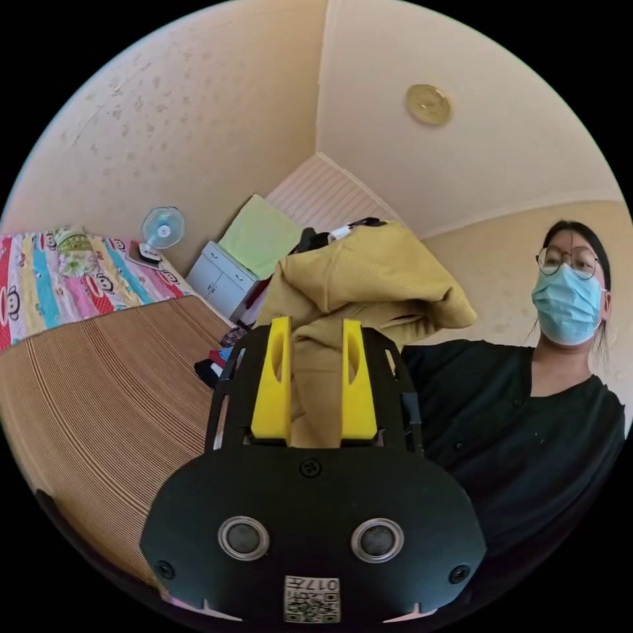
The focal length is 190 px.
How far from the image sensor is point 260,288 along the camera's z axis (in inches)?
92.75

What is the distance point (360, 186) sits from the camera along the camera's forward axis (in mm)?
2321

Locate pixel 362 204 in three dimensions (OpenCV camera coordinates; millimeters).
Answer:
(632, -1727, 2371)

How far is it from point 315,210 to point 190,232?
1651 mm

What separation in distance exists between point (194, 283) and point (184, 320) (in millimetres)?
1360

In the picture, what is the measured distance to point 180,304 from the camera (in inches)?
41.08

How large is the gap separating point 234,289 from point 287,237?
0.92 metres

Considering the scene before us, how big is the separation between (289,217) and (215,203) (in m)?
1.05

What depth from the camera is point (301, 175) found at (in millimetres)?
2218

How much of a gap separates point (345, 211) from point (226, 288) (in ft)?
6.33

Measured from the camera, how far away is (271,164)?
1730 millimetres

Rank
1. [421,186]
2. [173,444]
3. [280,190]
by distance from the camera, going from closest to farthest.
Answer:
[173,444]
[421,186]
[280,190]

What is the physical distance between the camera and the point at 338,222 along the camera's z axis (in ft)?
7.83

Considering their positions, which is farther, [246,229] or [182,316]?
[246,229]

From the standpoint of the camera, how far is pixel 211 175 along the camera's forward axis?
1.22 metres

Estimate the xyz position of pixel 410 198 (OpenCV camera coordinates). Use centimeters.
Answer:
(118.5, -161.5, 194.3)

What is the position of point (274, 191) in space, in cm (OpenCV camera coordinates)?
(-65.6, -187.0, 223.9)

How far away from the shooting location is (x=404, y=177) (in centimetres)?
168.7

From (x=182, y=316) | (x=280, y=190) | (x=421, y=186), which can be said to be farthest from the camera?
(x=280, y=190)

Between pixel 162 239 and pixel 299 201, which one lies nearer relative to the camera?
pixel 162 239

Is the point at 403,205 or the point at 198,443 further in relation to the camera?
the point at 403,205

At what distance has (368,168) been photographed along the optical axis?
6.300ft

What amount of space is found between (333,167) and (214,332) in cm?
278.8
